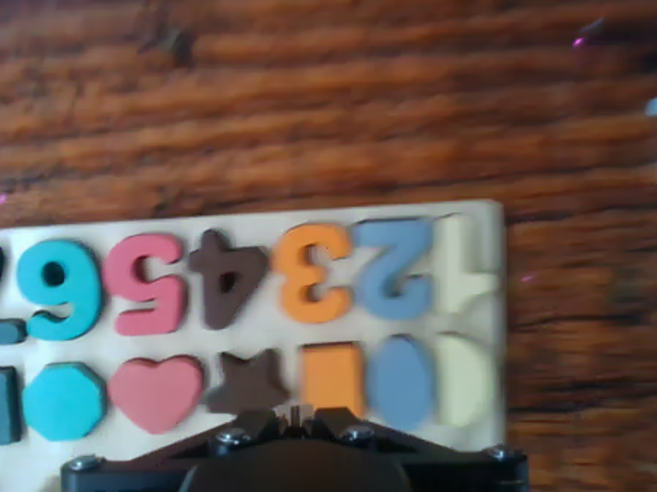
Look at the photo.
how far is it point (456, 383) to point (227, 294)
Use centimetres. 14.4 centimetres.
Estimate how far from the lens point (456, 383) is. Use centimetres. 39.1 centimetres.
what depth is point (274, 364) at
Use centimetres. 37.8 centimetres.
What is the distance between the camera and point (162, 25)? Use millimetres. 376 millimetres.
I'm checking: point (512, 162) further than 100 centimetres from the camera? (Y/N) N.
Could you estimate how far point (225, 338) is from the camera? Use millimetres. 377 millimetres.
